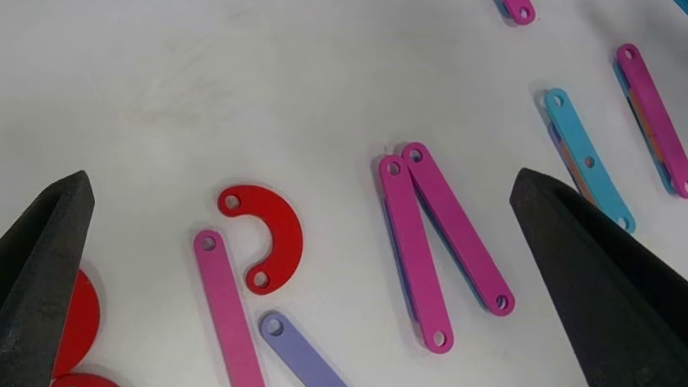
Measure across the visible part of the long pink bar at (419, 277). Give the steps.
True size ≈ 13.0 cm
Endpoints: (387, 155), (440, 353)
Size in the image = √((440 - 387)² + (353 - 155)²) = 205 px
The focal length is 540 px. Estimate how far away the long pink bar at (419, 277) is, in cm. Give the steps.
Depth = focal length · true size / size in the image = 540 · 13.0 / 205 = 34.2 cm
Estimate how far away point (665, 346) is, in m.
0.078
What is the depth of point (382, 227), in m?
0.357
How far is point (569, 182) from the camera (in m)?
0.397
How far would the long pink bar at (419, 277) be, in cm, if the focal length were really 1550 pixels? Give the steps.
Depth = focal length · true size / size in the image = 1550 · 13.0 / 205 = 98.3 cm
